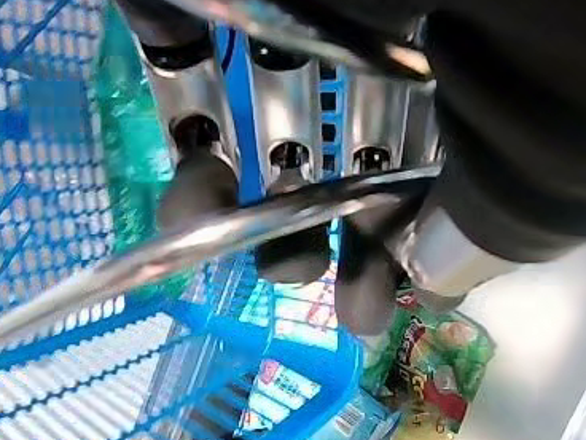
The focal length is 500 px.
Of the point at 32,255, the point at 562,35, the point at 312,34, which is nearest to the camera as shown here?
the point at 562,35

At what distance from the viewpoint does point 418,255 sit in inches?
4.03

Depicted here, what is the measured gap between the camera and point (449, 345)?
625mm

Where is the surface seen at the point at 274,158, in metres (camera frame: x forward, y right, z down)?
(0.136, -0.005, -0.016)

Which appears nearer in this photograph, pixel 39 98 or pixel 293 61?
pixel 293 61

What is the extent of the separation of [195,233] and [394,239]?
0.165 feet

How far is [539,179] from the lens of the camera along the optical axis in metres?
0.064

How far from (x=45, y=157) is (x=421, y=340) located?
1.631 ft

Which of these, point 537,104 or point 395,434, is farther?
point 395,434

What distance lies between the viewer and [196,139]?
5.06 inches

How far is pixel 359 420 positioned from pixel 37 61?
484 millimetres

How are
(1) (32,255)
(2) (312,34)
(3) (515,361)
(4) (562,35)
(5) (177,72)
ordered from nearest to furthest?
(4) (562,35) → (2) (312,34) → (5) (177,72) → (1) (32,255) → (3) (515,361)

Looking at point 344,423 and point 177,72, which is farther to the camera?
point 344,423

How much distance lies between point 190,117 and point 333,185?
0.045 m

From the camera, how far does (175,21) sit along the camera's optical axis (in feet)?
0.352

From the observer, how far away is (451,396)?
61.2cm

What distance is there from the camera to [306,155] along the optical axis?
0.448ft

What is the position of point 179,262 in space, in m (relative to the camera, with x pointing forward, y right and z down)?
(0.090, -0.021, 0.008)

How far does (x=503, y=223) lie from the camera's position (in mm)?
75

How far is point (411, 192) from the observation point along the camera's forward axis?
110 mm

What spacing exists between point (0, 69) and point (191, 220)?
0.283 meters

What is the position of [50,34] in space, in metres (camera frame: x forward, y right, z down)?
(0.330, -0.150, -0.113)

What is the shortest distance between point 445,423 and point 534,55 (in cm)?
64.2
